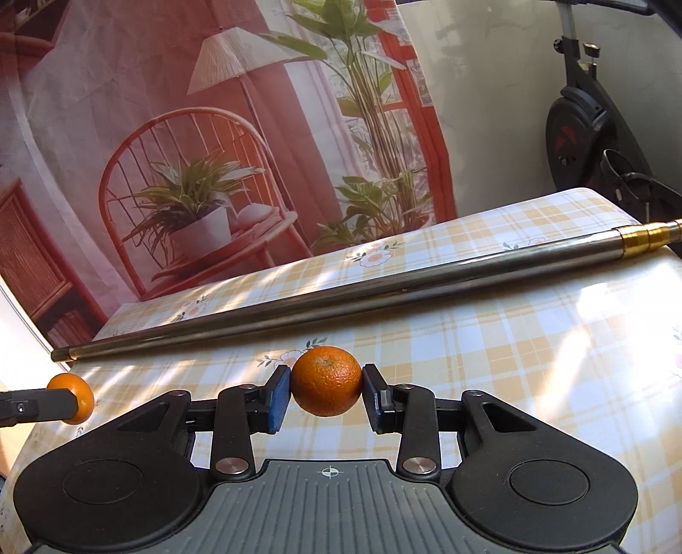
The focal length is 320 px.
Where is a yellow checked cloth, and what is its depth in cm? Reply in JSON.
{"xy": [583, 350], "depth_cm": 16.5}
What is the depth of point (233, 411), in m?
0.082
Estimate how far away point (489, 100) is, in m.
0.945
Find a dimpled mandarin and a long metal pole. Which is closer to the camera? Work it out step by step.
Dimpled mandarin: pixel (325, 376), depth ≈ 12.6 cm
Long metal pole: pixel (417, 285), depth ≈ 26.2 cm
Compare the depths: 12.6 < 26.2
Answer: dimpled mandarin
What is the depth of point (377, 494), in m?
0.049
